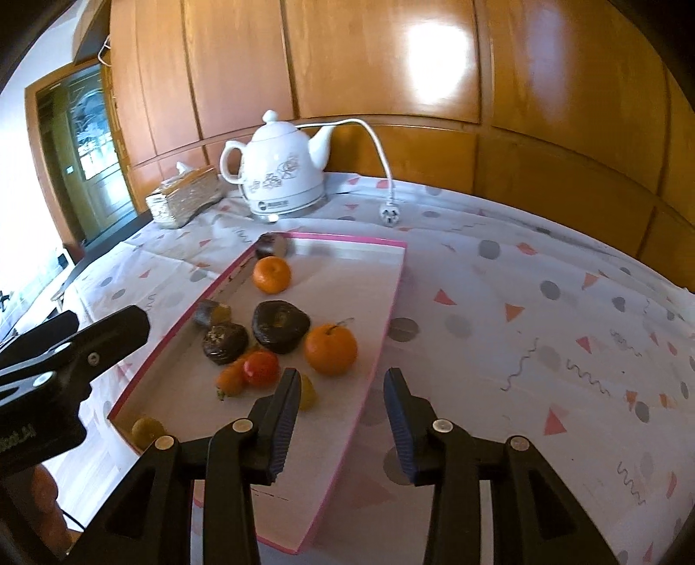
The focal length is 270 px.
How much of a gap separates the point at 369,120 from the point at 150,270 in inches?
19.20

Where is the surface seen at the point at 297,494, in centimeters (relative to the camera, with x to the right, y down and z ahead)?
(-2.8, 12.1, 13.6)

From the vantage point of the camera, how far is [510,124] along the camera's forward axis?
0.984 feet

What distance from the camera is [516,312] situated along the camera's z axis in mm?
245

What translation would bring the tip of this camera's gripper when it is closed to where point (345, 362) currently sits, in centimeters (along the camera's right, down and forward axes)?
(0.2, 0.6, 5.8)

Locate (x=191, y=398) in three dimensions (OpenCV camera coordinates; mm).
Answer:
(-127, 82, 191)

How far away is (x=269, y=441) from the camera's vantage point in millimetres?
72

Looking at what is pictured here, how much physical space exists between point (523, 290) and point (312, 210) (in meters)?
0.362

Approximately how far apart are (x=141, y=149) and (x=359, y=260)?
1.226m

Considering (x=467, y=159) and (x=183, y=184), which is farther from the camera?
(x=183, y=184)

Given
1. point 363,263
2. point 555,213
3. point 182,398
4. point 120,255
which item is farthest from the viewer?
point 120,255

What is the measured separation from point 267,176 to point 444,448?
43.5cm

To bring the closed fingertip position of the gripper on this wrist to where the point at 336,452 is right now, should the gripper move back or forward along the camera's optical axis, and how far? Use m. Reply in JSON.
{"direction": "forward", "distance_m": 0.028}

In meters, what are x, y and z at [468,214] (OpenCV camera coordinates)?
(0.213, -0.148, 0.396)

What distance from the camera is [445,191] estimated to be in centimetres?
41.0

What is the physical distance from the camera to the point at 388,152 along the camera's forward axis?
1.463 feet

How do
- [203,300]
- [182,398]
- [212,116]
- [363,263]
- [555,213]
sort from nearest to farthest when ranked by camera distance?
[182,398] < [203,300] < [363,263] < [555,213] < [212,116]

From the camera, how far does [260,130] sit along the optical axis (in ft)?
1.250

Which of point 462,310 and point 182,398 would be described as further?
point 462,310

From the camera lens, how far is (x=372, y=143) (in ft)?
1.473

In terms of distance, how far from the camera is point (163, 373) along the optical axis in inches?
8.08

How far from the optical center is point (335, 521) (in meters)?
0.124

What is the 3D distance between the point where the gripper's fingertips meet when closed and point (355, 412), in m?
0.065

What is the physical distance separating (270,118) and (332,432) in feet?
1.536

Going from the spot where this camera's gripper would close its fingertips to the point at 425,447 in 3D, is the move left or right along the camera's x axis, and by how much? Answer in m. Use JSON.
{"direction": "right", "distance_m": 0.024}

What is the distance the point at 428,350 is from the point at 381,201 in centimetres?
32.5

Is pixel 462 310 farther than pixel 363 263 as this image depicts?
No
